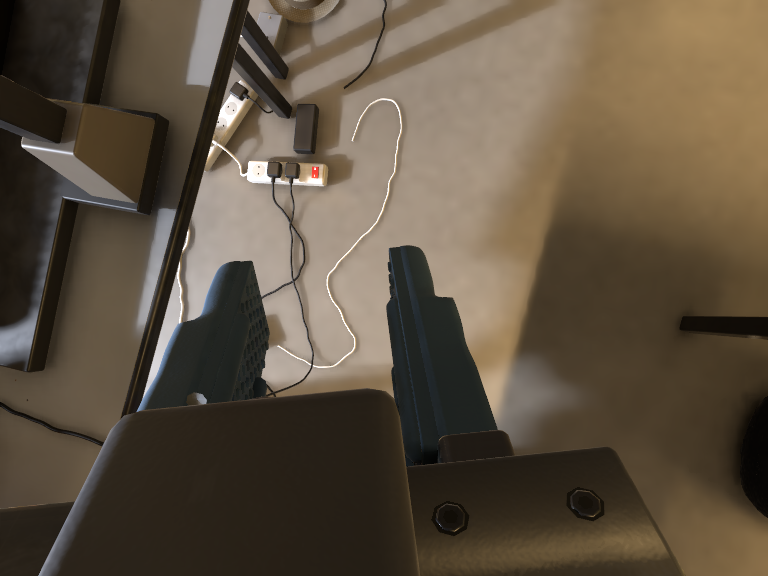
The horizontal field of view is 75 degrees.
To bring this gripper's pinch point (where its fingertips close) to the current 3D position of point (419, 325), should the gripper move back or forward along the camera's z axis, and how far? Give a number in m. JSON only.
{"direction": "back", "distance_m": 0.042}

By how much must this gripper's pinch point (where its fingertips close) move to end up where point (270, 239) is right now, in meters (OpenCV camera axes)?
(-0.294, -0.135, 1.225)

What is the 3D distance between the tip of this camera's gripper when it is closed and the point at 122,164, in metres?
0.497

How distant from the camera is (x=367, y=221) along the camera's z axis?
1.342 m

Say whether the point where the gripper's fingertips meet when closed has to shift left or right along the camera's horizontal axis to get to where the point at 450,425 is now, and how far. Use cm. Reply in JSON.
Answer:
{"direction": "right", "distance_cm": 3.0}

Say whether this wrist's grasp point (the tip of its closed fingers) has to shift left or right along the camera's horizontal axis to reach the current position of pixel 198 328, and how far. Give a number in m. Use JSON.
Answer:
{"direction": "left", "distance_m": 0.026}

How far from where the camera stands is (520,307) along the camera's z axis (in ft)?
4.161

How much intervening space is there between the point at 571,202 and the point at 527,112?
25.9 centimetres

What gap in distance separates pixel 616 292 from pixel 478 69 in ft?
2.204

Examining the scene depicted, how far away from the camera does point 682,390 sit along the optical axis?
47.23 inches

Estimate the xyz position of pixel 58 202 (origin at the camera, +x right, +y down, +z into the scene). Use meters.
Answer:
(-0.394, -0.104, 0.609)

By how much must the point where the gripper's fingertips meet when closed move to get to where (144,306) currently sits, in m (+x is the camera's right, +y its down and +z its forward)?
(-0.278, 0.022, 0.464)

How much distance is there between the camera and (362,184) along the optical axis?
53.11 inches

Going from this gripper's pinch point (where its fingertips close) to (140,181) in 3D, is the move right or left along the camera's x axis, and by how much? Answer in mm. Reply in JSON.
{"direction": "left", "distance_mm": 266}

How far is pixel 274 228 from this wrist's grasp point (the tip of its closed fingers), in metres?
1.267

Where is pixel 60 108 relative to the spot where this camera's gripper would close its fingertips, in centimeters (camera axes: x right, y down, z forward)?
(-29.2, -17.3, 32.4)

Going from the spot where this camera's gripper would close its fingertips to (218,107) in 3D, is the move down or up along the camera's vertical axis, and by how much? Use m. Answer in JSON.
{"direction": "up", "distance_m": 0.229}

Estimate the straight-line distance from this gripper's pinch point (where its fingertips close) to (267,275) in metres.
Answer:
1.258

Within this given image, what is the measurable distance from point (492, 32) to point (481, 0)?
0.093 meters

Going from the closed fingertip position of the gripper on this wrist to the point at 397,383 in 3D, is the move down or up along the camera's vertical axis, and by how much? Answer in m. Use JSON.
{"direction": "down", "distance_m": 0.019}
